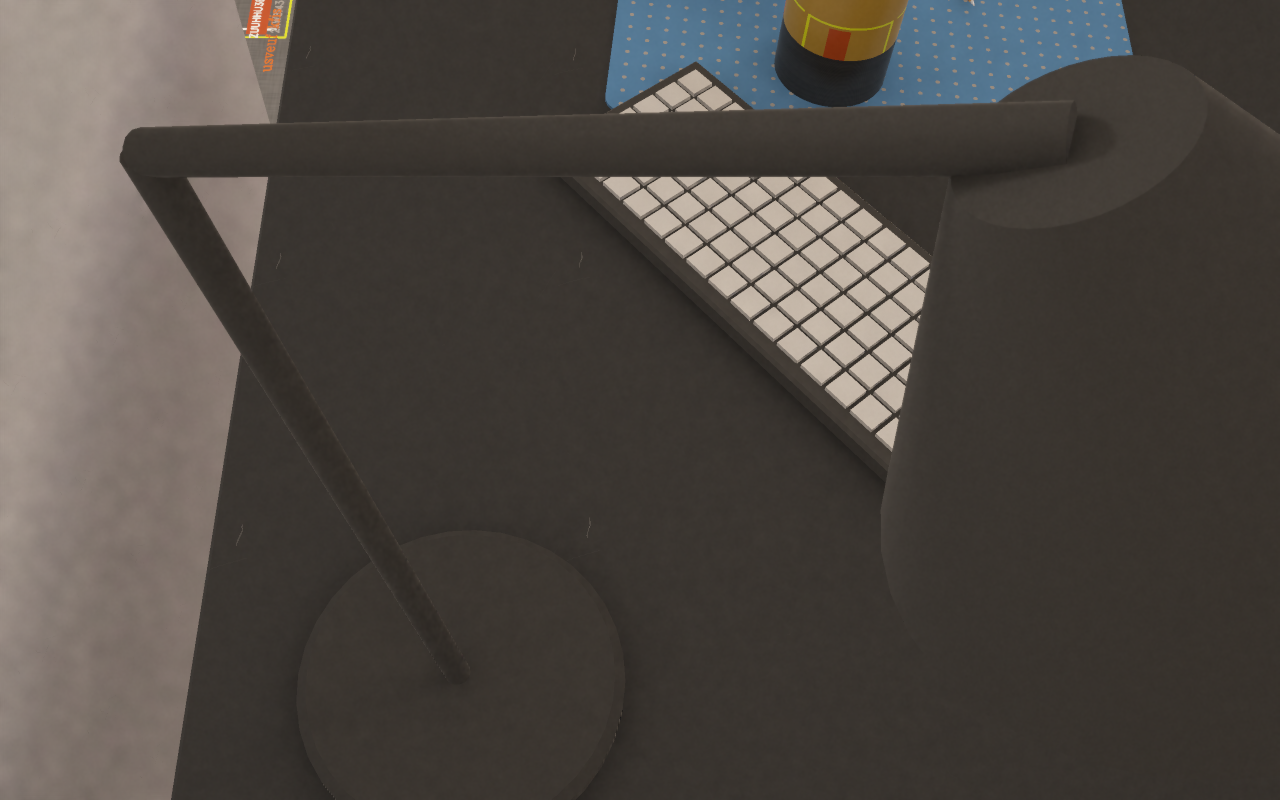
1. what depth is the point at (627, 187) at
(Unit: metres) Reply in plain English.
From the lens, the point at (627, 187) is about 0.715m away.
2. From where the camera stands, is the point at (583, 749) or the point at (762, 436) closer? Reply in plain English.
Between the point at (762, 436) and the point at (583, 749), the nearer to the camera turns out to be the point at (583, 749).
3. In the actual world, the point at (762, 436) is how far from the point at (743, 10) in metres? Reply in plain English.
The real-world distance between the point at (762, 436) and the point at (743, 10) is approximately 0.347m.
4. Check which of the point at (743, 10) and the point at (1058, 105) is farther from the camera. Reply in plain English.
Looking at the point at (743, 10) and the point at (1058, 105), the one further back is the point at (743, 10).
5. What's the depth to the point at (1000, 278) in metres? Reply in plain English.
The estimated depth of the point at (1000, 278) from the camera is 0.189m.
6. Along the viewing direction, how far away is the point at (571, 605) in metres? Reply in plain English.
The point at (571, 605) sits 0.572m from the camera.
